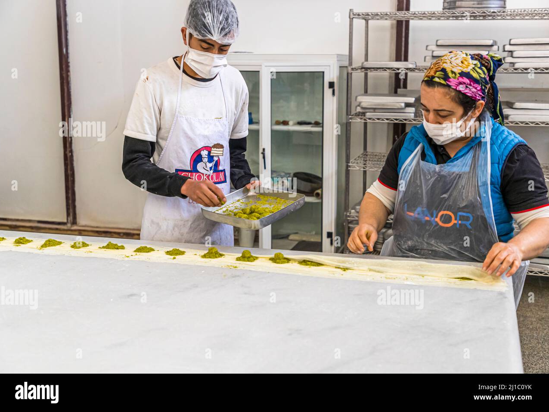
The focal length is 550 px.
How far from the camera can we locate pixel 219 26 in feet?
6.08

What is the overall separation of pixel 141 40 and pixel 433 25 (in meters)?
2.07

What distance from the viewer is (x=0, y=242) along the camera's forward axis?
6.08ft

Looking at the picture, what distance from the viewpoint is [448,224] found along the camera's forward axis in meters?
1.68

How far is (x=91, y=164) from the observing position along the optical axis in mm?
4345

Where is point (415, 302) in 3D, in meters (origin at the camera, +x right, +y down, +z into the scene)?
(0.35, 0.24, 1.36)

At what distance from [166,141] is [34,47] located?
2.91 m

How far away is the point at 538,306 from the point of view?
319 centimetres

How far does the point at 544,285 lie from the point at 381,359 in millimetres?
2845

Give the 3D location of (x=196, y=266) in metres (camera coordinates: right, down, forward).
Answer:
(-0.23, 0.18, 1.62)

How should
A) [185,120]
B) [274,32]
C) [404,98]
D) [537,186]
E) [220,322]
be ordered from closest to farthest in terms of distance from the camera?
1. [220,322]
2. [537,186]
3. [185,120]
4. [404,98]
5. [274,32]

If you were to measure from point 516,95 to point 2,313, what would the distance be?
312cm

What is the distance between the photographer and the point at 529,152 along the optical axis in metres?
1.60

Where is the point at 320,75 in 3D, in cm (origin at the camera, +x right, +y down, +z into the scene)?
(28, -81, 342)

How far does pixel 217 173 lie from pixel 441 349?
1.15 m

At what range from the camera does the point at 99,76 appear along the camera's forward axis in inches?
164

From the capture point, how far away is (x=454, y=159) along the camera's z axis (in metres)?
1.67

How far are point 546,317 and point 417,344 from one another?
7.43ft

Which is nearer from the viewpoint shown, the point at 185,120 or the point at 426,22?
the point at 185,120

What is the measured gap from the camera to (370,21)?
11.6ft

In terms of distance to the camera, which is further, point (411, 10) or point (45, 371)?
point (411, 10)

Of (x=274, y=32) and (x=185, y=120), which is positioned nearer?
(x=185, y=120)

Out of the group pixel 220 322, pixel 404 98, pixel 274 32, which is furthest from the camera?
pixel 274 32
